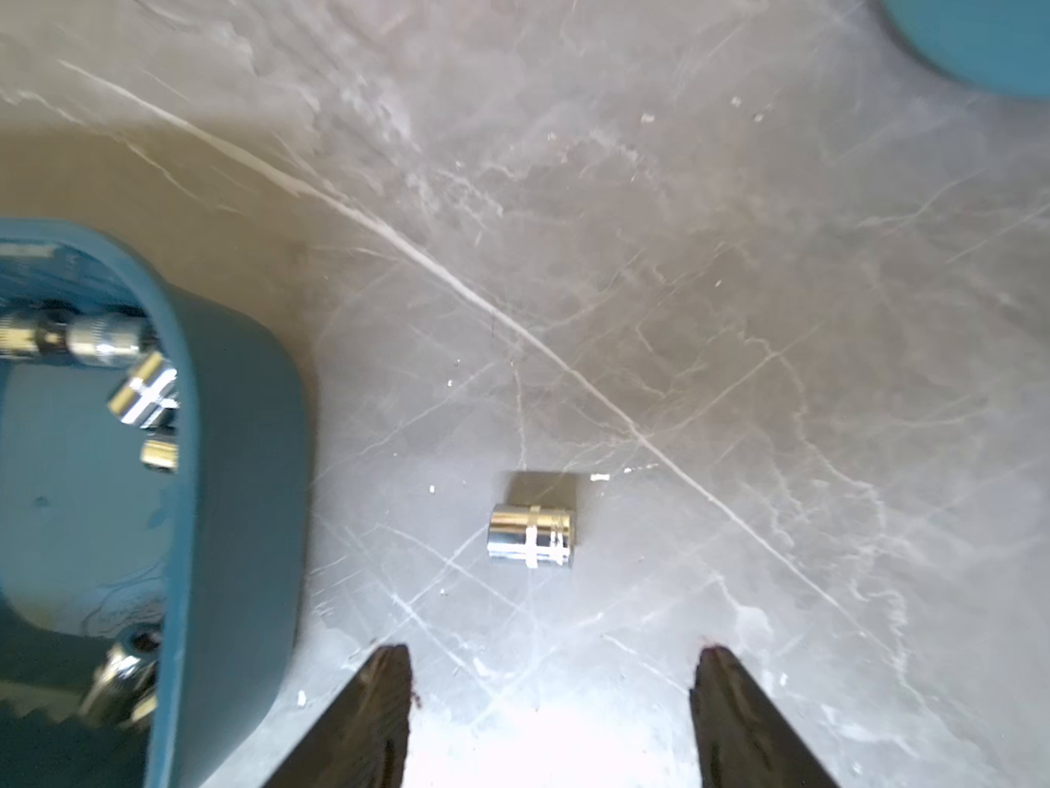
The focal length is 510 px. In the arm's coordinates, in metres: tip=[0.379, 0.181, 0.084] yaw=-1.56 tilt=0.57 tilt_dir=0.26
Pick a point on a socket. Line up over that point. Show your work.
Socket: at (531, 535)
Spot straight below the gripper: (576, 567)
Error right in the picture ≈ -0.014 m
Error up in the picture ≈ 0.010 m
Picture right, in the arm's axes = (cos(yaw), sin(yaw)) = (cos(-1.56), sin(-1.56)) = (0.011, -1.000)
Picture up, in the arm's axes = (-sin(yaw), cos(yaw)) = (1.000, 0.011)
Move = error right × picture right + error up × picture up = -0.014 × (0.011, -1.000) + 0.010 × (1.000, 0.011) = (0.010, 0.014) m
New position = tip + move = (0.379, 0.181) + (0.010, 0.014) = (0.389, 0.195) m
Distance to move = √(0.010² + 0.014²) = 0.017 m
Lined up before the move (within 0.02 m)? 0.017 < 0.02, so yes
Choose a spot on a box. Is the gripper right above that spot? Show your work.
Box: at (241, 438)
Spot straight below the gripper: (576, 567)
Error right in the picture ≈ -0.086 m
Error up in the picture ≈ 0.039 m
Picture right, in the arm's axes = (cos(yaw), sin(yaw)) = (cos(-1.56), sin(-1.56)) = (0.011, -1.000)
Picture up, in the arm's axes = (-sin(yaw), cos(yaw)) = (1.000, 0.011)
Move = error right × picture right + error up × picture up = -0.086 × (0.011, -1.000) + 0.039 × (1.000, 0.011) = (0.038, 0.086) m
New position = tip + move = (0.379, 0.181) + (0.038, 0.086) = (0.417, 0.267) m
Distance to move = √(0.038² + 0.086²) = 0.094 m
Lined up (within 0.02 m)? 0.094 ≥ 0.02, so no
